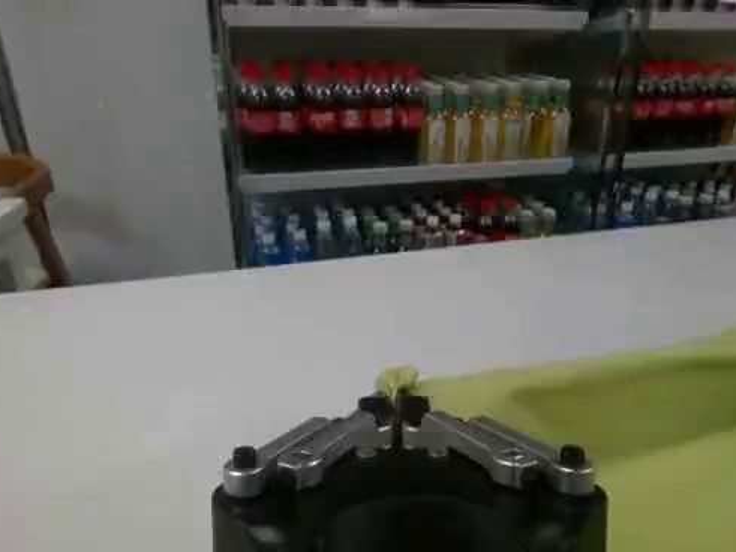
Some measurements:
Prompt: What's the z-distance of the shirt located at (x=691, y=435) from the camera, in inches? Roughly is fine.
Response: Roughly 11 inches.

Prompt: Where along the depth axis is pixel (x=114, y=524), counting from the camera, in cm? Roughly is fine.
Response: The camera is 22 centimetres from pixel (x=114, y=524).

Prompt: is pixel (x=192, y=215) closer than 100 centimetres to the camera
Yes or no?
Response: No.

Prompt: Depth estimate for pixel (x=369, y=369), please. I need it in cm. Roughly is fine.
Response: Close to 34 centimetres.

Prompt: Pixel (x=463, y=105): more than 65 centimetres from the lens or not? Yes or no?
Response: Yes.

